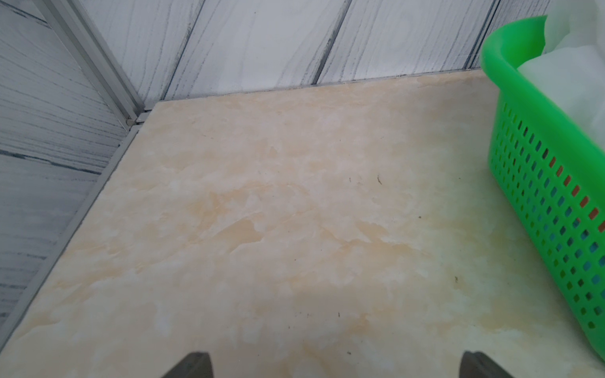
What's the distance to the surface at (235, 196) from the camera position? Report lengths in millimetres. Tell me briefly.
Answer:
Its depth is about 251mm.
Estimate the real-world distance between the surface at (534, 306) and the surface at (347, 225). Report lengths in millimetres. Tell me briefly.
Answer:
About 132mm apart.
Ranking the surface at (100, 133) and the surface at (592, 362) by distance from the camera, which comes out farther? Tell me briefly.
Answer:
The surface at (100, 133), by depth.
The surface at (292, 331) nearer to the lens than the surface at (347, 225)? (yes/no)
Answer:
Yes
